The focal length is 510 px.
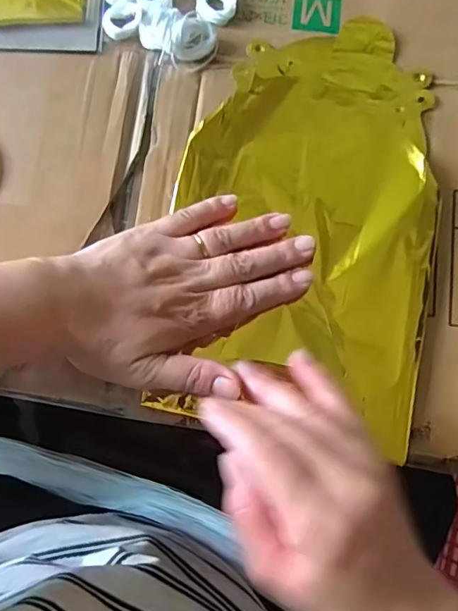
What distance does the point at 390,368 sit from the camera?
316 millimetres

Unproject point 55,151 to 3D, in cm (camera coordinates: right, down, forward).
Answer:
(-11.9, -10.5, 33.6)

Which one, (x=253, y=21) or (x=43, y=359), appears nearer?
(x=43, y=359)

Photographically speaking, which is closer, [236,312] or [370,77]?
[236,312]

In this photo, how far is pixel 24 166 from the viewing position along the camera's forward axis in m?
0.33

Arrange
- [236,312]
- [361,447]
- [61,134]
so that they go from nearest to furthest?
[361,447], [236,312], [61,134]

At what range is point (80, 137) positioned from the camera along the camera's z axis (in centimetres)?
34.0

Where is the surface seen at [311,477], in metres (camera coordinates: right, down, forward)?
(0.035, 0.076, 0.230)

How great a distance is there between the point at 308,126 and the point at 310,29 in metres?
0.08

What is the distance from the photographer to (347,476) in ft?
0.76

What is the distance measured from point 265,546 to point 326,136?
0.25m

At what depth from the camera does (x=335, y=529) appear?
218mm

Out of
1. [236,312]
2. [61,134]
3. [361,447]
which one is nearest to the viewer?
[361,447]

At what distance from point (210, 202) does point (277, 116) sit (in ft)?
0.26

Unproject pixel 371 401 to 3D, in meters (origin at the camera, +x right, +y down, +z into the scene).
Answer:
(0.083, 0.056, 0.312)

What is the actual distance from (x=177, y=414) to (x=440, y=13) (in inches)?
13.23

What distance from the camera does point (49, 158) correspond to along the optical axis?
1.097ft

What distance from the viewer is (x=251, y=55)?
36.0 centimetres

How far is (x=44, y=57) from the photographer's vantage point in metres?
0.35

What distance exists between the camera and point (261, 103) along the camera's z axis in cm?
34.6

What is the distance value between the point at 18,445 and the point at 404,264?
1.230ft

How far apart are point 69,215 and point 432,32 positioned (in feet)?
0.93

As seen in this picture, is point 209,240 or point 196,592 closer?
point 209,240
